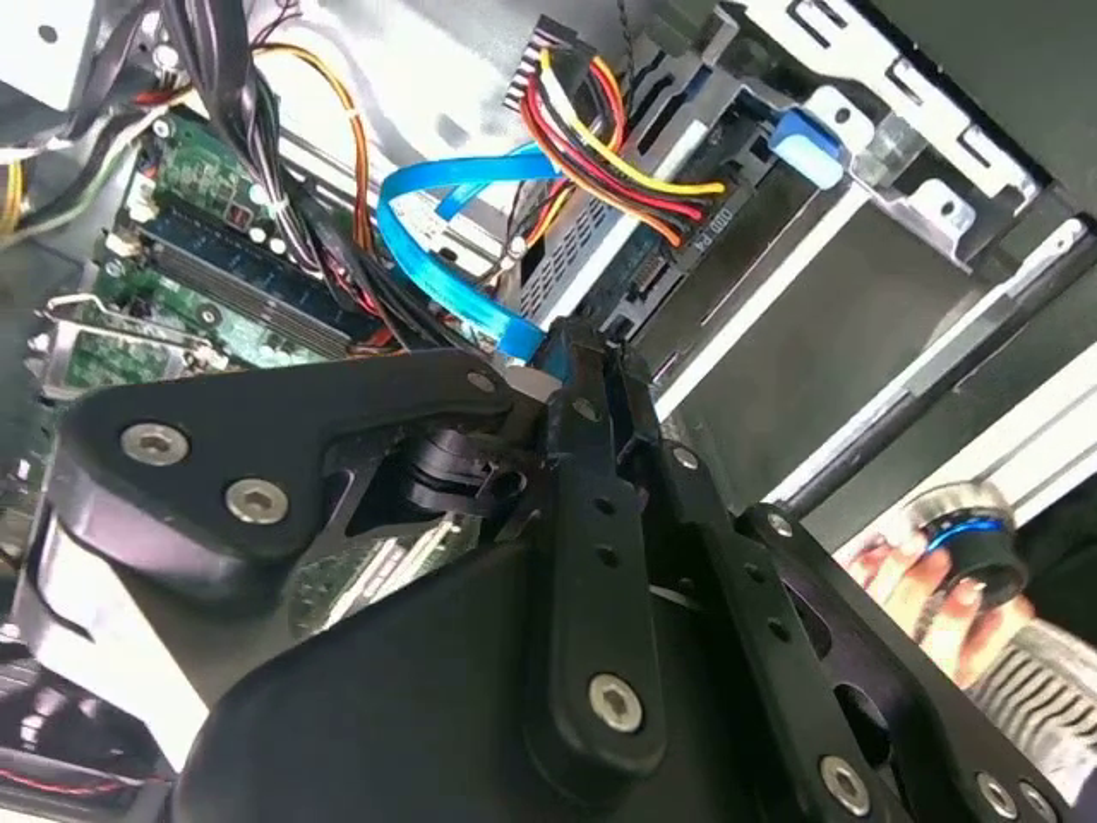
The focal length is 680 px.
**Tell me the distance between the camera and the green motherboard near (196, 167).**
285 millimeters

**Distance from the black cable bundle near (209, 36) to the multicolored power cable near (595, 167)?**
101 millimeters

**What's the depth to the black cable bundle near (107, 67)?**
198 millimeters

